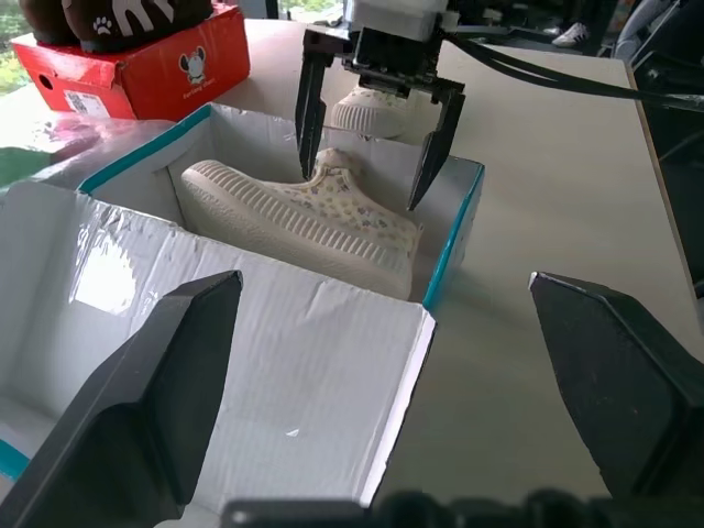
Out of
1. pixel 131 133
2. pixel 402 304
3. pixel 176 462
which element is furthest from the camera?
pixel 131 133

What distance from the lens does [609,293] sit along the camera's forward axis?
8.0 cm

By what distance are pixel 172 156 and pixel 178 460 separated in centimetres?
26.1

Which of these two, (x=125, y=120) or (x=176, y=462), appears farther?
(x=125, y=120)

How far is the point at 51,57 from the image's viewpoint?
413mm

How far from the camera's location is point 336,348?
0.177 meters

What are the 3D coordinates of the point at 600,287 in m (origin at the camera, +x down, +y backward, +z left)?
(0.004, -0.084, -0.049)

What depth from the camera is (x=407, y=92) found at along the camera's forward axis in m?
0.255

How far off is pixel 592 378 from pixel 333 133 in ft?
0.825

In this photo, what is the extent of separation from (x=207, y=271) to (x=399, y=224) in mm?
126

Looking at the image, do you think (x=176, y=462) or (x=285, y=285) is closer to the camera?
(x=176, y=462)

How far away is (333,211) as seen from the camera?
27.2 centimetres

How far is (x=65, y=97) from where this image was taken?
0.443 meters

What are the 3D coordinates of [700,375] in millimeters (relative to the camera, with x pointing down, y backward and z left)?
(16, -62, -51)

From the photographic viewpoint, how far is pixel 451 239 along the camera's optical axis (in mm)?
219

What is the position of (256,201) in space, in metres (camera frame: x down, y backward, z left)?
(-0.039, -0.262, 0.056)

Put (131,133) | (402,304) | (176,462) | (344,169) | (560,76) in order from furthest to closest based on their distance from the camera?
(131,133) → (344,169) → (560,76) → (402,304) → (176,462)

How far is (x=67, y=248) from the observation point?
21.9cm

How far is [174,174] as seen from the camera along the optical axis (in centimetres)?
29.5

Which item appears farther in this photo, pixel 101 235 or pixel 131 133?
pixel 131 133

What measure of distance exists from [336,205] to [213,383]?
204 millimetres

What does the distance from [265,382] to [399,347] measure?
5.9 cm

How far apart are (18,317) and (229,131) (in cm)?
17.8
